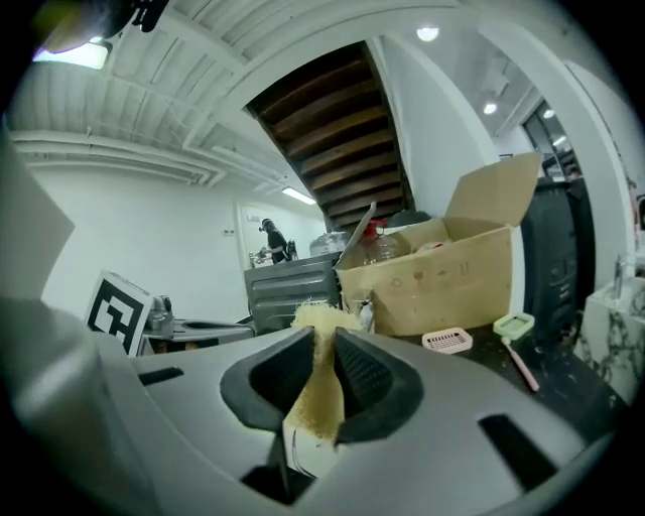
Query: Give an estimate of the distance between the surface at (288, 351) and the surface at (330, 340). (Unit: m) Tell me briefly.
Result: Estimated: 0.04 metres.
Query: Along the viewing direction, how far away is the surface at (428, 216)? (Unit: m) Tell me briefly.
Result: It's roughly 1.13 metres from the lens.
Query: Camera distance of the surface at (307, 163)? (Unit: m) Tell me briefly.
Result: I'd say 1.71 metres.
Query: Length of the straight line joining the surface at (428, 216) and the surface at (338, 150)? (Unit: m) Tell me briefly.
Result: Just about 1.20 metres.
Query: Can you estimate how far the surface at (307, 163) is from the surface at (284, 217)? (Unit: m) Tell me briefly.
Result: Estimated: 1.89 metres.
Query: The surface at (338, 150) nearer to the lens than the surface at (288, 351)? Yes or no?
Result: No
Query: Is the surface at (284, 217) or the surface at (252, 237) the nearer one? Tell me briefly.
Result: The surface at (252, 237) is closer to the camera.
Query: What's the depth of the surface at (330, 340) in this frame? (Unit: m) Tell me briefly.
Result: It's about 0.10 metres away.
